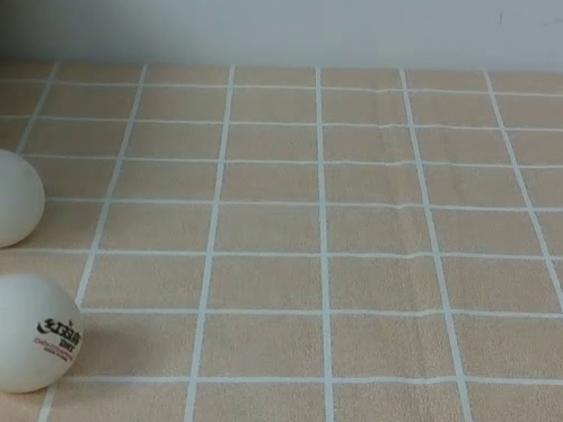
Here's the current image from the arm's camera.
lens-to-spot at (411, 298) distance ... 15.9 inches
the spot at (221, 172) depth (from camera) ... 19.2 inches
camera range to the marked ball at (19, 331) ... 13.2 inches
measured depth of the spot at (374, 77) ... 22.9 inches
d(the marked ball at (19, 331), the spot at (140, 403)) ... 1.9 inches
